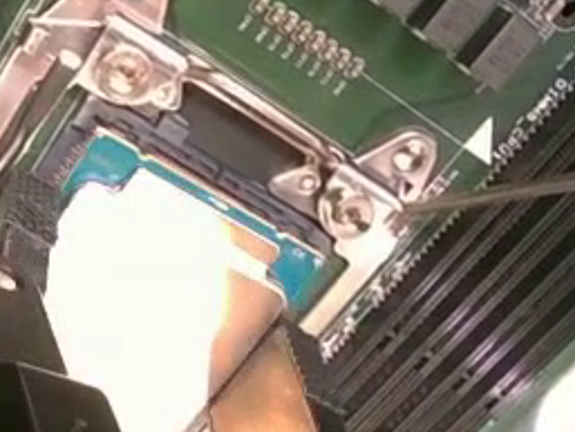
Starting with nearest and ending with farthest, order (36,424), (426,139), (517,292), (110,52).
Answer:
(36,424), (110,52), (426,139), (517,292)

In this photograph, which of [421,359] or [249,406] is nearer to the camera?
[249,406]

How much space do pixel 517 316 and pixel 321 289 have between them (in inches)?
1.64

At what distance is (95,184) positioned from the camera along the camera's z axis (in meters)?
0.136

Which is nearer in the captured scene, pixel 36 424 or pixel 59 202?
pixel 36 424

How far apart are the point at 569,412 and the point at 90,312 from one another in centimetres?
10.5

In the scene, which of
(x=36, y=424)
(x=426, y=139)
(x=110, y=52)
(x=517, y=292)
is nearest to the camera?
(x=36, y=424)

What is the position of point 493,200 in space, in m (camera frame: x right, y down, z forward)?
(0.032, -0.002, 0.151)

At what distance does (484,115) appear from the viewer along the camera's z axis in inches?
6.28

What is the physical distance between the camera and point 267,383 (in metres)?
0.145

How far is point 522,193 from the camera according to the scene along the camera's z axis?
14.5 centimetres

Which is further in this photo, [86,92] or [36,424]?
[86,92]

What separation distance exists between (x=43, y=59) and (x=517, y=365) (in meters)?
0.113

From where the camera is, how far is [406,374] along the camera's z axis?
181 millimetres

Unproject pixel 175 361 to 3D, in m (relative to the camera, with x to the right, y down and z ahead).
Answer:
(-0.019, 0.025, 0.149)

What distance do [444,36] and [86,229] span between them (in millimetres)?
62

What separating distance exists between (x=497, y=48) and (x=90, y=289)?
74 millimetres

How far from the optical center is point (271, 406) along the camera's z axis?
14.1 centimetres

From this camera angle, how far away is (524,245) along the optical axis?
17.4 cm

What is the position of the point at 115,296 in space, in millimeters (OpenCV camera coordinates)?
(-28, 13, 141)

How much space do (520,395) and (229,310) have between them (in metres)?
0.075

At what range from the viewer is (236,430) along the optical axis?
145 mm

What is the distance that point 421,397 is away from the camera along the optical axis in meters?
0.185
